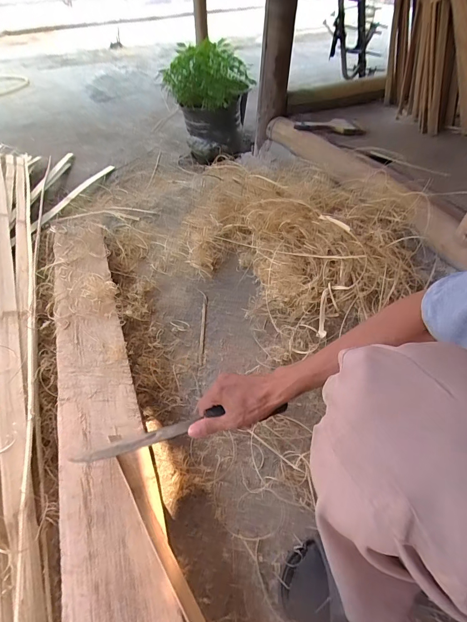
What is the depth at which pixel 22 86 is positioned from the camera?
2191mm

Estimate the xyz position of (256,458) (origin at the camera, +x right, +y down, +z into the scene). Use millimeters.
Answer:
(40, 253, 587)

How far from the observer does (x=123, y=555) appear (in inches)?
16.29

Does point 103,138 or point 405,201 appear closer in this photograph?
point 405,201

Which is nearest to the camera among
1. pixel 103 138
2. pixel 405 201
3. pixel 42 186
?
pixel 405 201

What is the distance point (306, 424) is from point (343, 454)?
1.557ft

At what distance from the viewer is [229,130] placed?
1.310 m

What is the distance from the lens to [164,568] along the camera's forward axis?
0.405 m

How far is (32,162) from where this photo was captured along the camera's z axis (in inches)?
50.83

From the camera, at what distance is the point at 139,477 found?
1.567ft

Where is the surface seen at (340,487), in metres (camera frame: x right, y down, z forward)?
(0.055, 0.091, 0.176)

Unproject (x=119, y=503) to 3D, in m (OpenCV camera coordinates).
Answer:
(-0.152, 0.256, 0.454)

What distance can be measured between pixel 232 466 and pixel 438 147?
105.8 centimetres

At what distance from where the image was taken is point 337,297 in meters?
0.752

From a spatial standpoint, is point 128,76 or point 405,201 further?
point 128,76

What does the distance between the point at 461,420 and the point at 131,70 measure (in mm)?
2840

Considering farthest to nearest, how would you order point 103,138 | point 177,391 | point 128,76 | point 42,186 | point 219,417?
point 128,76, point 103,138, point 42,186, point 177,391, point 219,417

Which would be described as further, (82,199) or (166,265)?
(82,199)

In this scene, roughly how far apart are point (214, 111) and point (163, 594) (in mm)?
1302

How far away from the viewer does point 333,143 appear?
1018 mm

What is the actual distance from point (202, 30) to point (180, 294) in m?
1.898

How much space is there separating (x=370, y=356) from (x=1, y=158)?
1521 mm

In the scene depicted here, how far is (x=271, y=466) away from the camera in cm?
57.7
